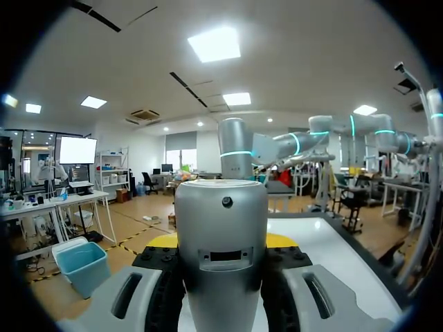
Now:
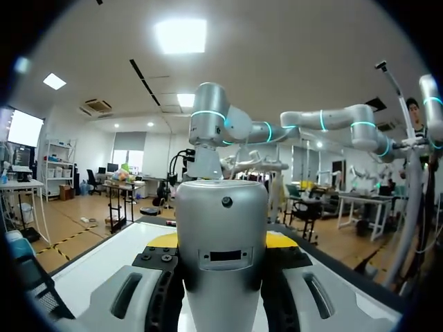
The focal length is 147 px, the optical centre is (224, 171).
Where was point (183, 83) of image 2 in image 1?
[226, 85]
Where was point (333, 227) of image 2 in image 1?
[377, 215]
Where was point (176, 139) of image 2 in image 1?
hidden
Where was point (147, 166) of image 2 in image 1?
[201, 162]
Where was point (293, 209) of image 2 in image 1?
[341, 196]
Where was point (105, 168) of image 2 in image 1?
[160, 169]
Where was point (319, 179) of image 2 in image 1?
[366, 164]
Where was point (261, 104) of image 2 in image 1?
[304, 95]
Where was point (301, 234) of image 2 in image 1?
[347, 221]
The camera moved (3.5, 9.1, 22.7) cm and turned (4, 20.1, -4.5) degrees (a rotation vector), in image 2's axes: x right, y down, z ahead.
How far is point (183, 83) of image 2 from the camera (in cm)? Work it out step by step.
In image 1: (226, 85)
Lens distortion: too large to triangulate
Estimated depth ≈ 229.4 cm
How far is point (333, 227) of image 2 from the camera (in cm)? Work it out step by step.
In image 1: (377, 215)
Lens distortion: too large to triangulate
Estimated depth ≈ 241.0 cm
